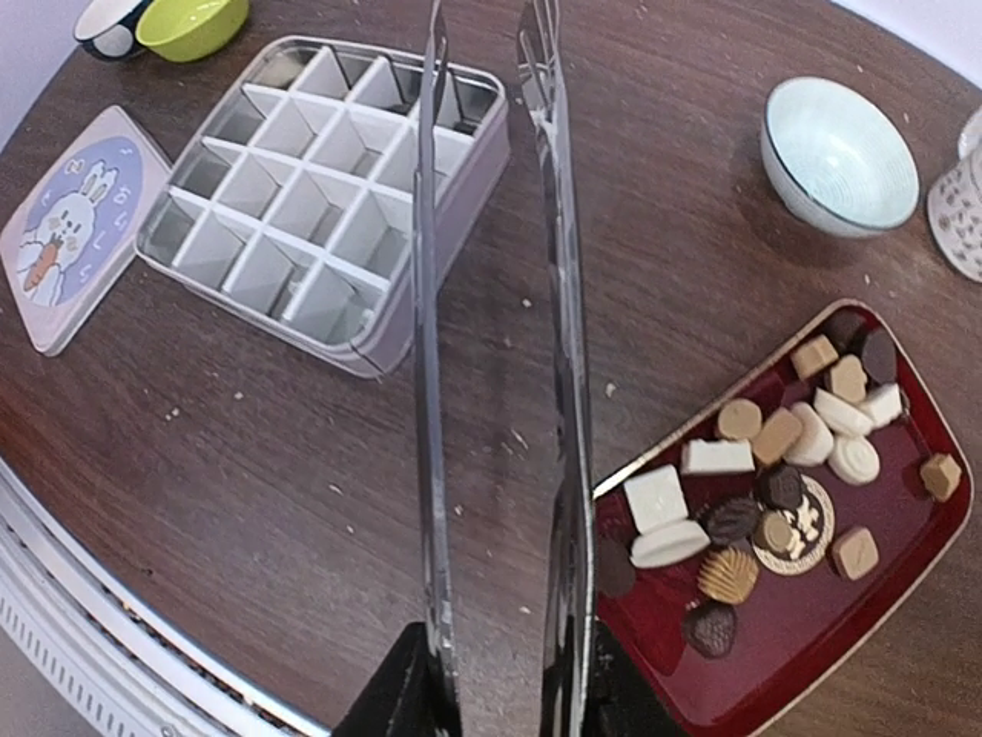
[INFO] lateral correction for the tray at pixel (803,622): right
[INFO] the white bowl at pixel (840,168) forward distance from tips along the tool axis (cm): 24.6
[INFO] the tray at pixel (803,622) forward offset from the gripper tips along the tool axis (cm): 9.6
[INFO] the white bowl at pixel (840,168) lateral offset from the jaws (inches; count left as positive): -8.8
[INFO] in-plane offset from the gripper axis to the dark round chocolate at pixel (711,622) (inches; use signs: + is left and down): [-4.1, 4.9]
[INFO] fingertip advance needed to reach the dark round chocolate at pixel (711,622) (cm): 9.3
